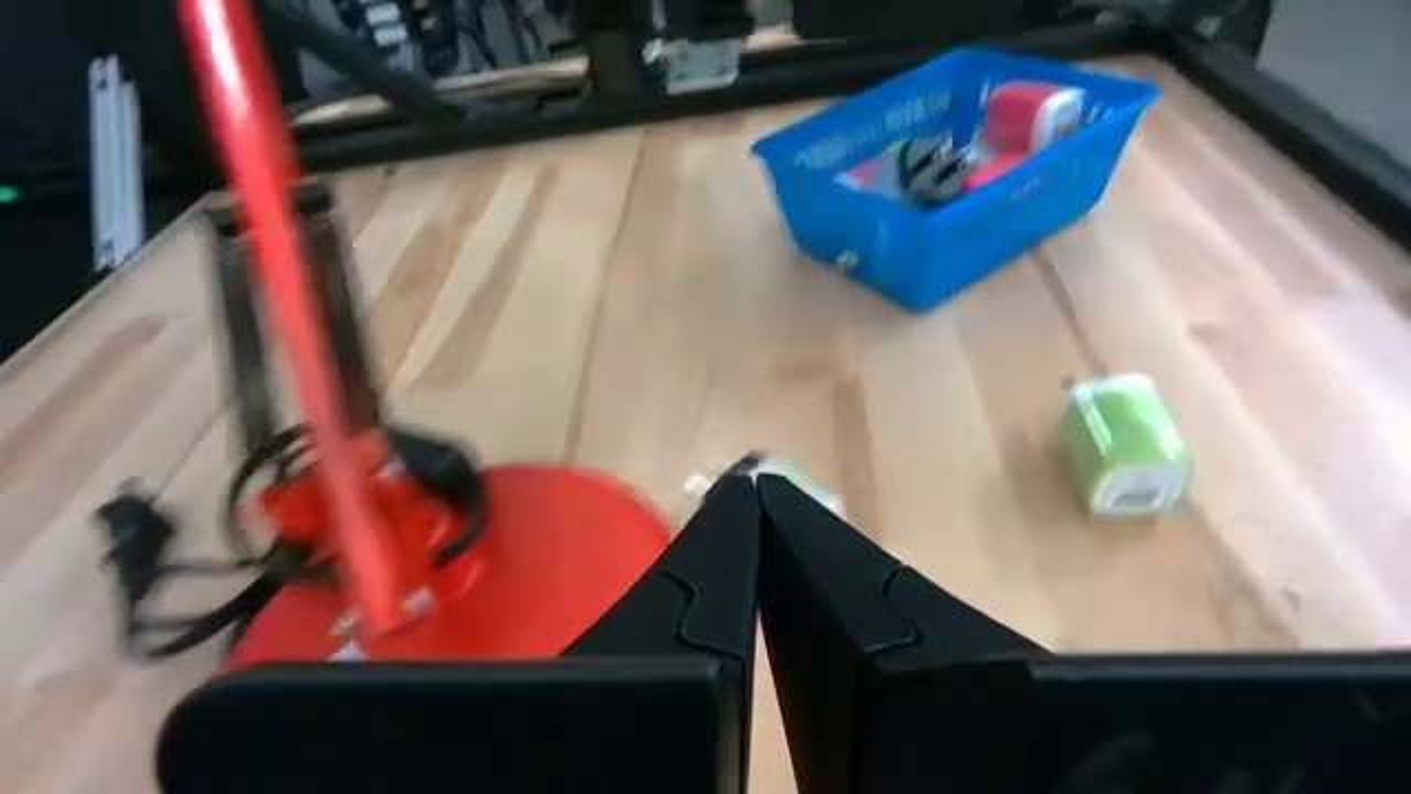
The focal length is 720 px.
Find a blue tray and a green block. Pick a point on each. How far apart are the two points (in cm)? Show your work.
Blue tray: at (951, 168), depth: about 31.5 cm
Green block: at (1121, 444), depth: about 22.0 cm
Difference across the image: about 11.6 cm
Depth difference = 31.5 - 22.0 = 9.5 cm
Straight-line distance = sqrt(difference across the image^2 + depth difference^2) = sqrt(11.6^2 + 9.5^2) = 15.0 cm
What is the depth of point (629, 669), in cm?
3.5
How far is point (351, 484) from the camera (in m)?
0.174
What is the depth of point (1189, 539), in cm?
22.4
